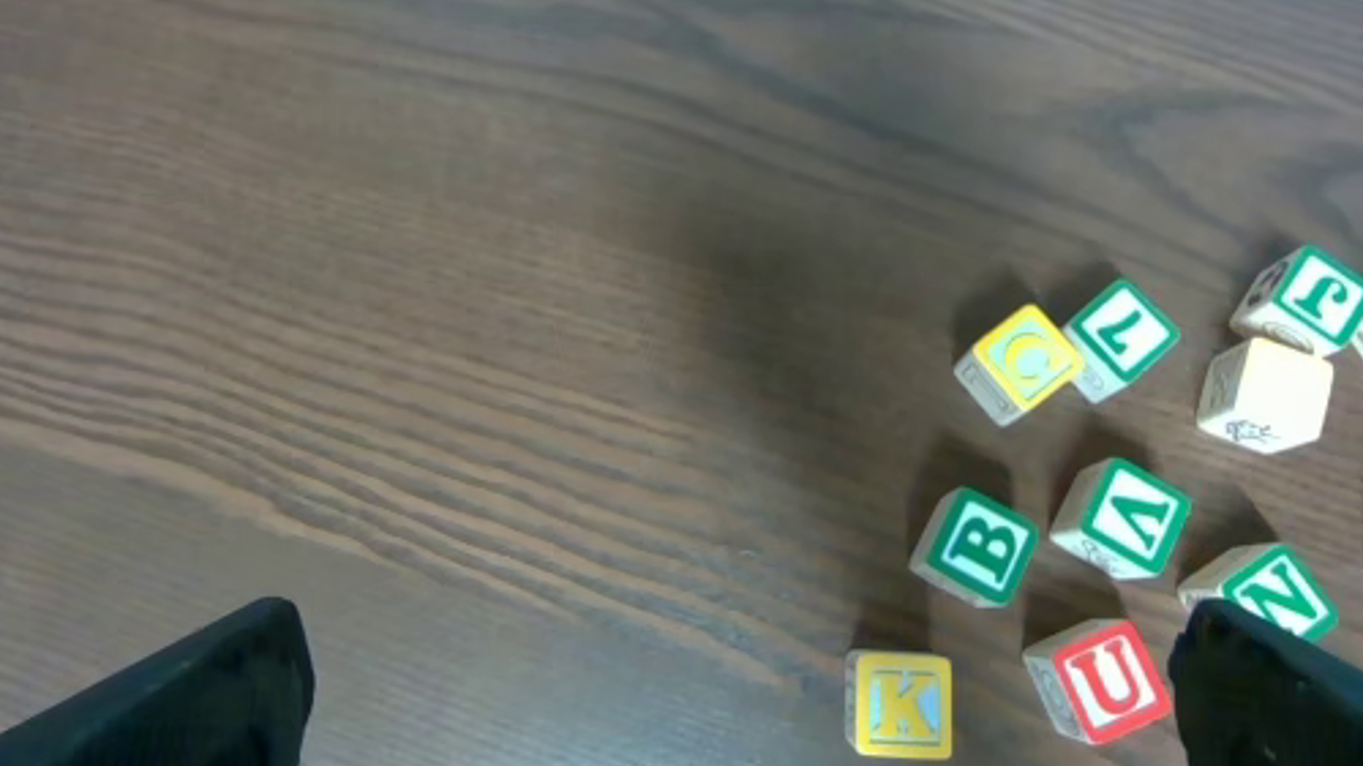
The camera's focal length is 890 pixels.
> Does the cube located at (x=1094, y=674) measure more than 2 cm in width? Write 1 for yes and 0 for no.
1
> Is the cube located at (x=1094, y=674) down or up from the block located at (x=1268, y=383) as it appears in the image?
down
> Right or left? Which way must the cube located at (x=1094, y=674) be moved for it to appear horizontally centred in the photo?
left
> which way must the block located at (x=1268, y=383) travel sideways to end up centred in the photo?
left
